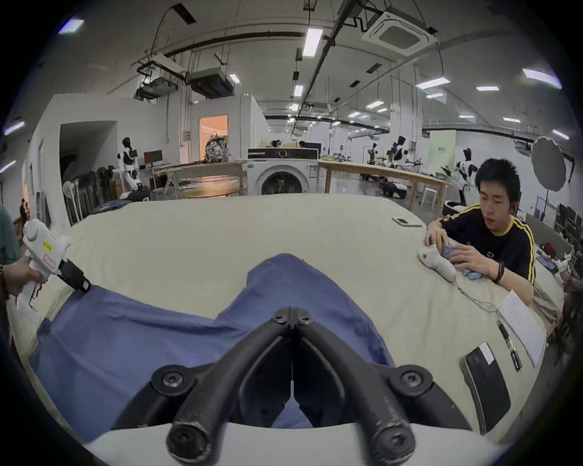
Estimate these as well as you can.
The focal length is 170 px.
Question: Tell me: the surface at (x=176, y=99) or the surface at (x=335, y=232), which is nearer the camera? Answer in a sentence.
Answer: Of the surface at (x=176, y=99) and the surface at (x=335, y=232), the camera is closer to the surface at (x=335, y=232).

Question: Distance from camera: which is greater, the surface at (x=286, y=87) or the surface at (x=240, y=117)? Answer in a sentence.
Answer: In terms of distance to the camera, between the surface at (x=286, y=87) and the surface at (x=240, y=117) the larger belongs to the surface at (x=286, y=87).

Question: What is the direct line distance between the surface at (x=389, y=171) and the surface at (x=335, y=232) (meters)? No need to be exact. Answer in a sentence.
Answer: The actual distance between the surface at (x=389, y=171) and the surface at (x=335, y=232) is close to 1.3 metres.

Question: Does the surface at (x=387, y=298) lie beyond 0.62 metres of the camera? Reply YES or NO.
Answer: NO

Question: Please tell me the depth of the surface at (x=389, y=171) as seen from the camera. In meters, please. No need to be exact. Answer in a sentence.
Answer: The distance from the camera to the surface at (x=389, y=171) comes out to 1.4 metres.

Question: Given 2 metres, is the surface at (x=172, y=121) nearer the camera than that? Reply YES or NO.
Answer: NO

